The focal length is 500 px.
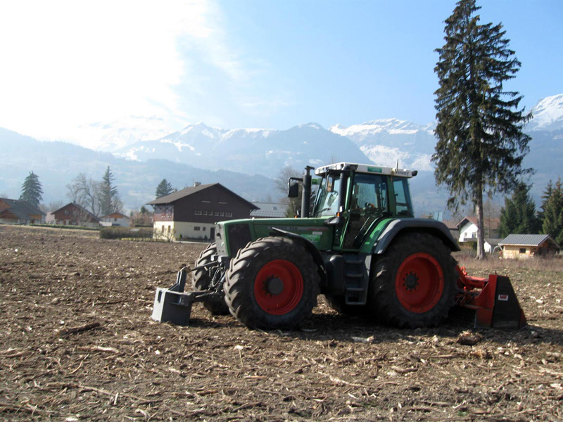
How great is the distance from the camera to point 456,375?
215 inches

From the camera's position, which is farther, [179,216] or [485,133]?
[179,216]

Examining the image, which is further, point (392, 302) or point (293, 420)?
point (392, 302)

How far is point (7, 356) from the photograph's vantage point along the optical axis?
5.45 metres

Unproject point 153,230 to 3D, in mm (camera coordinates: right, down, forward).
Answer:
(-12693, 1913, 49844)

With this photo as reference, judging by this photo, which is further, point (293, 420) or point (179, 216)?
point (179, 216)

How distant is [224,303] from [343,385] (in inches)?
136

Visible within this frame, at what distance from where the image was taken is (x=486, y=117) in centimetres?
2912

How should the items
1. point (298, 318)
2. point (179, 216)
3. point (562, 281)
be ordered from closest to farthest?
point (298, 318), point (562, 281), point (179, 216)

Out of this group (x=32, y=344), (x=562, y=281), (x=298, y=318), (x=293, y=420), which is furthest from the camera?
(x=562, y=281)

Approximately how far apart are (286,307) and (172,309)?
1.69 m

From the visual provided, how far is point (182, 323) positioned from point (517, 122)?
27800mm

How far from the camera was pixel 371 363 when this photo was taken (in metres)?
5.76

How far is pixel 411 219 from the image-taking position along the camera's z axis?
8.20m

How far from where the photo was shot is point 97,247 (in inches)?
1063

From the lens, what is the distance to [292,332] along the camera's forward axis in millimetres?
7215

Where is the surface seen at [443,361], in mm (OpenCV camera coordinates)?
(1912, 1779, 5945)

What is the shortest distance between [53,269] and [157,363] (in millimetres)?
9509

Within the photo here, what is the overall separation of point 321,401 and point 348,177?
444 centimetres

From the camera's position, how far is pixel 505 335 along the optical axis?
7410 millimetres

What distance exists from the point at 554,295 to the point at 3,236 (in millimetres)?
31945

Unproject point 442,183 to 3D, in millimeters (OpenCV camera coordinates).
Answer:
(9774, -1647, 30656)

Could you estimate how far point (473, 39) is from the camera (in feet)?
96.3
